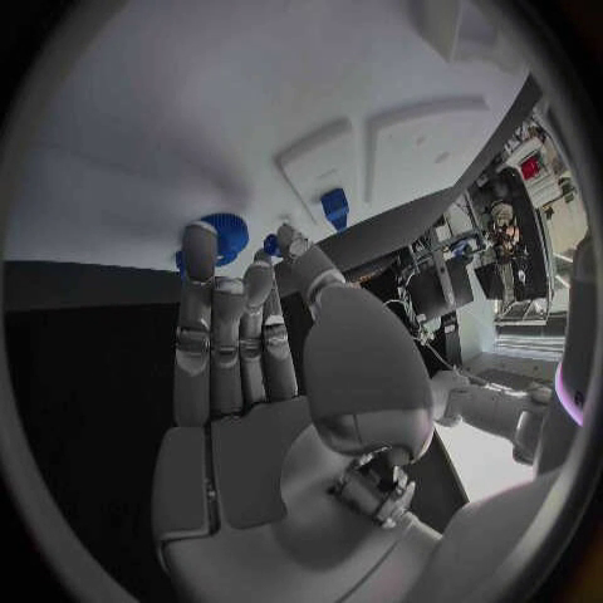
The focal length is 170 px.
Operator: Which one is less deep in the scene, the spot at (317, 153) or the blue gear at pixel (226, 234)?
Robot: The spot at (317, 153)
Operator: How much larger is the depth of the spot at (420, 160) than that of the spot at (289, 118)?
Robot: Approx. 1.8 inches
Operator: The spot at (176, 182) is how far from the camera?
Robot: Approx. 3.1 inches
